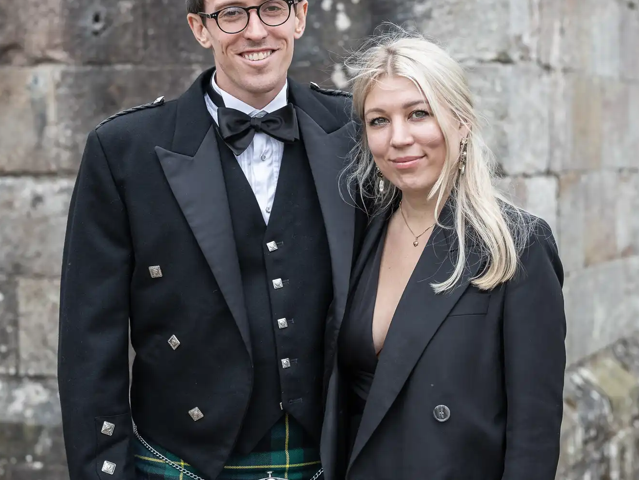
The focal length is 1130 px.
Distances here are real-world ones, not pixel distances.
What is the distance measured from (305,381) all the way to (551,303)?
0.57 m

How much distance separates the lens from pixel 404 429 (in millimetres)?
2386

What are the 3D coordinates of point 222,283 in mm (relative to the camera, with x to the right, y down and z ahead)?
(-211, 95, 2468)

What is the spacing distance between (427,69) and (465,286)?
467 mm

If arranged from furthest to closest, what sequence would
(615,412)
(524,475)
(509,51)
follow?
(615,412) → (509,51) → (524,475)

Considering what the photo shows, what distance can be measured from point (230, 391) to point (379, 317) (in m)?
0.36

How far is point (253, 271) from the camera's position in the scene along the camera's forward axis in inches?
99.7

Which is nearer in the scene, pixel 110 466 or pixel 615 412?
pixel 110 466

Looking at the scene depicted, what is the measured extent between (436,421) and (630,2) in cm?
373

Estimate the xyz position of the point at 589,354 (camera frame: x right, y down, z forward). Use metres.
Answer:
(1.19, 0.50, 5.03)

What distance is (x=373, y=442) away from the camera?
2.42 m

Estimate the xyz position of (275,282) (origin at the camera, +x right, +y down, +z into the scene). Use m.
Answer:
(-0.10, 0.09, 2.51)

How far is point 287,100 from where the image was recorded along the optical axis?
2.73 m

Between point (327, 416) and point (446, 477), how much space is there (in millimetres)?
293

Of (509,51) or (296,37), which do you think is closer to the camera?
(296,37)

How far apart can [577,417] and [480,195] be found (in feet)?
7.85

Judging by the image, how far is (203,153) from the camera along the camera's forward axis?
2550mm

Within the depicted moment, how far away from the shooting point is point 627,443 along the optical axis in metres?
5.24

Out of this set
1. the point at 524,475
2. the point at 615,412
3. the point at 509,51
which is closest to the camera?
the point at 524,475

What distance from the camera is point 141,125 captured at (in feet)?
8.51

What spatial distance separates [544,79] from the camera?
4.35 m

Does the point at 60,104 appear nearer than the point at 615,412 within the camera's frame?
Yes

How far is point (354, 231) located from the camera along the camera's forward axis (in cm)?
260
